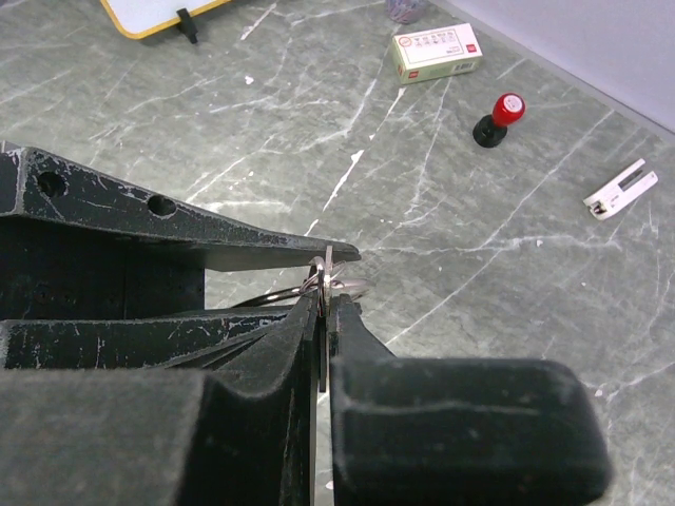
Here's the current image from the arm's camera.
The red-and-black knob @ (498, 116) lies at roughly 51.1 cm from the camera.
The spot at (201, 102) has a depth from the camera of 53.5 cm.
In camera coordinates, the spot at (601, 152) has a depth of 58.4 cm.
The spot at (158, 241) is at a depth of 14.6 cm.
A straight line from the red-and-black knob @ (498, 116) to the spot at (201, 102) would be 37.7 cm long.
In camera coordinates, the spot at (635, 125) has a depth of 60.2 cm.
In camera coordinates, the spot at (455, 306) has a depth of 50.4 cm.
